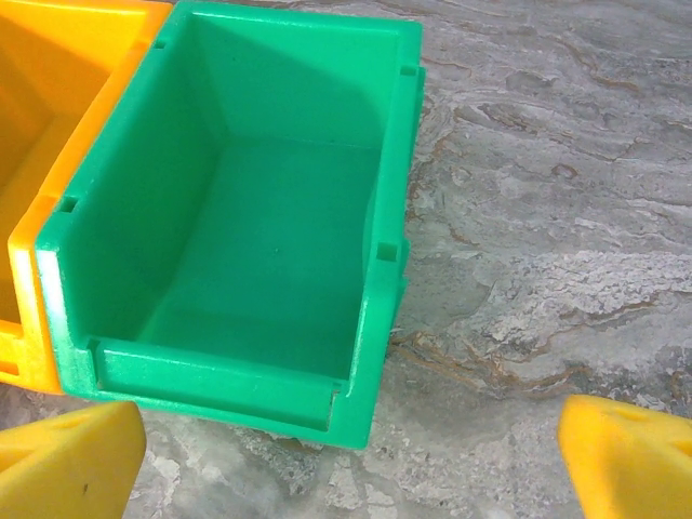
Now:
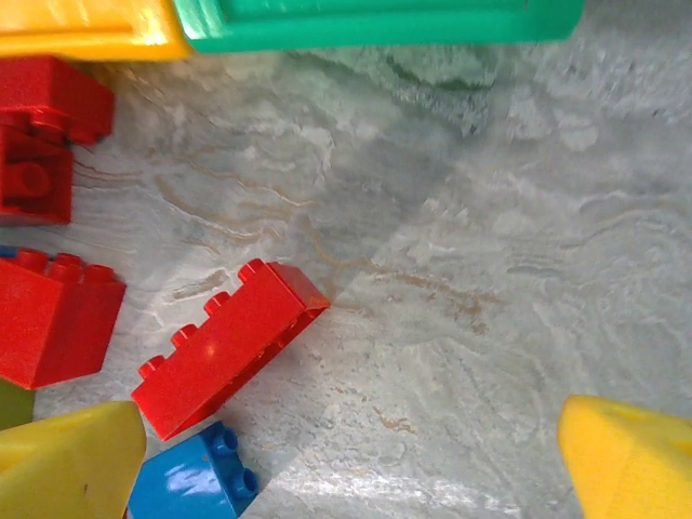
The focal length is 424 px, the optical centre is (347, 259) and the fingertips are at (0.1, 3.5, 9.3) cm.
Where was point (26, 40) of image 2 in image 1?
out of view
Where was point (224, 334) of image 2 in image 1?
out of view
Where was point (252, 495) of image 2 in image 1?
out of view
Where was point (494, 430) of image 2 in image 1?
out of view
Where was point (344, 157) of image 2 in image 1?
[185, 494]
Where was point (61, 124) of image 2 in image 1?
out of view
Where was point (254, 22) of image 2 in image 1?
[126, 393]
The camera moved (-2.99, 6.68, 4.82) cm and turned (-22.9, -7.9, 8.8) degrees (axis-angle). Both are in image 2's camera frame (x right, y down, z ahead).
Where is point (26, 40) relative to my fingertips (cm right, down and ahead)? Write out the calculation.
Match in image 1: out of view, so can't triangulate
Estimated depth: about 14.8 cm
Right of the camera: about -11.3 cm
Down from the camera: about -7.8 cm
From the fingertips = (right, down, depth) - fingertips = (-11.3, -7.8, 14.8) - (0.1, 3.5, 9.3) = (-11.4, -11.3, 5.5) cm
Between the fingers? no
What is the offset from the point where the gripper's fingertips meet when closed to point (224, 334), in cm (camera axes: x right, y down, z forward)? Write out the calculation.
Match in image 1: out of view, so can't triangulate
Estimated depth: about 13.0 cm
Right of the camera = (x - centre x) * depth / focal length = (224 - 347) * 13.0 / 424 = -3.8 cm
Down from the camera = (y - centre y) * depth / focal length = (334 - 259) * 13.0 / 424 = 2.3 cm
From the fingertips = (right, down, depth) - fingertips = (-3.8, 2.3, 13.0) - (0.1, 3.5, 9.3) = (-3.9, -1.2, 3.7) cm
Between the fingers? no
